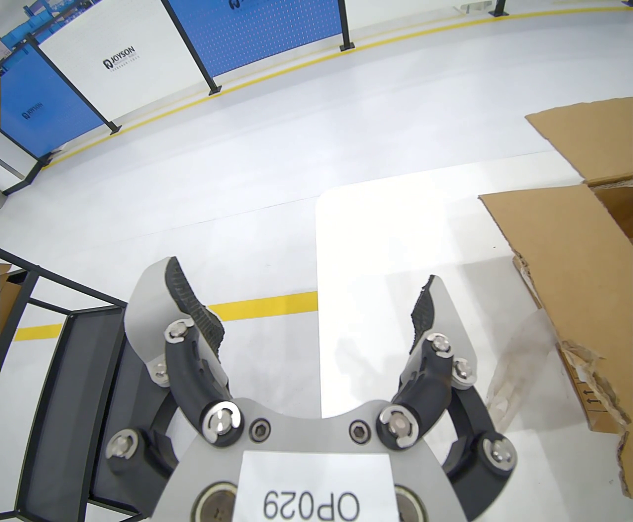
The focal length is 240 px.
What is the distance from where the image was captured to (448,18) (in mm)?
1997

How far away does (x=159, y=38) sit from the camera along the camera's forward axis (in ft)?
6.56

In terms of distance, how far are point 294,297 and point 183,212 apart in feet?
3.46

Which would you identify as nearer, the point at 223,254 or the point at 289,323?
the point at 289,323

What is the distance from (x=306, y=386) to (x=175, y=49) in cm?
305.3

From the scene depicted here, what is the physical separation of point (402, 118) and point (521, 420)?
5.677ft

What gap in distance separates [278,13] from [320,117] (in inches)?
46.95

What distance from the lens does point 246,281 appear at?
4.023ft

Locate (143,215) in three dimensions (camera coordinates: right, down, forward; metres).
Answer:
(-1.196, -0.372, 1.695)

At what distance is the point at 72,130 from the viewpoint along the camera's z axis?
263.7 cm

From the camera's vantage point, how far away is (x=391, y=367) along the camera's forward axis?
0.32 metres

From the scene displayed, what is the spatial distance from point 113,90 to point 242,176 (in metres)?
2.16

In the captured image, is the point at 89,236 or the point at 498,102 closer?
the point at 498,102

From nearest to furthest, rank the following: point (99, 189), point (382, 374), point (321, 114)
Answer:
point (382, 374) → point (321, 114) → point (99, 189)

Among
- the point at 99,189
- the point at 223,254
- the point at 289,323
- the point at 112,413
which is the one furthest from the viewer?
the point at 99,189

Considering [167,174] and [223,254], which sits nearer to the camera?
[223,254]

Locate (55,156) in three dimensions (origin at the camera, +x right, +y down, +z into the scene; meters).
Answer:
(-3.275, -1.430, 2.815)

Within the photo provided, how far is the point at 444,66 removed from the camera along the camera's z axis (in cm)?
166.4

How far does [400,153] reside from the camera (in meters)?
1.37

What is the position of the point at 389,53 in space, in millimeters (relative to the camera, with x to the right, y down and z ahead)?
(711, -1823, 1921)

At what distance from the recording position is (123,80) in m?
2.26

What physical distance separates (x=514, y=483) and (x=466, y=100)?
77.18 inches

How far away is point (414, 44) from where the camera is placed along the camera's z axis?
1914 mm
